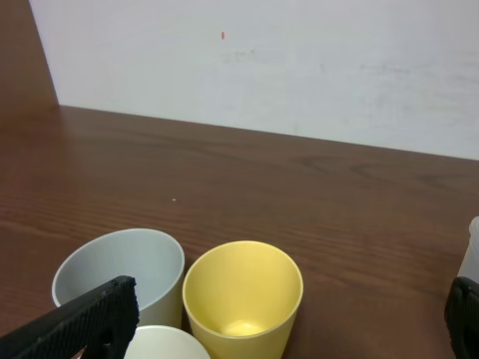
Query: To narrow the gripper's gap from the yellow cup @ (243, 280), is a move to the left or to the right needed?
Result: left
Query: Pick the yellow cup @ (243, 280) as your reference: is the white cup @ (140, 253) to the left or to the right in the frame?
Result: left
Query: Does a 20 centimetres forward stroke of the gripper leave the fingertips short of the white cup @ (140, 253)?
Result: no
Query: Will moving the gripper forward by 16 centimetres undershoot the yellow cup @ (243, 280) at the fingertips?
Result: no
